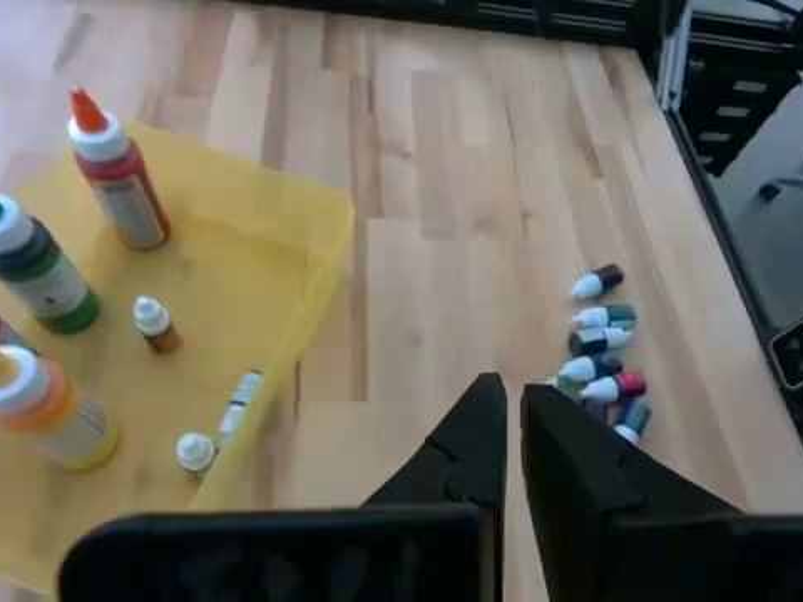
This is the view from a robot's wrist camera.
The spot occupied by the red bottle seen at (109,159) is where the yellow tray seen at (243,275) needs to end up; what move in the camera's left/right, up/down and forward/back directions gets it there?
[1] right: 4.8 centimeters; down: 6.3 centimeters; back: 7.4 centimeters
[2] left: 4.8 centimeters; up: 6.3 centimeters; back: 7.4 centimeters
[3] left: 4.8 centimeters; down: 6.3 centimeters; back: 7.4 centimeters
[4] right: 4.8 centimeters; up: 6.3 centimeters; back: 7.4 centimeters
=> [2] left: 4.8 centimeters; up: 6.3 centimeters; back: 7.4 centimeters
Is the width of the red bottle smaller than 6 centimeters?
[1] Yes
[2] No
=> [1] Yes
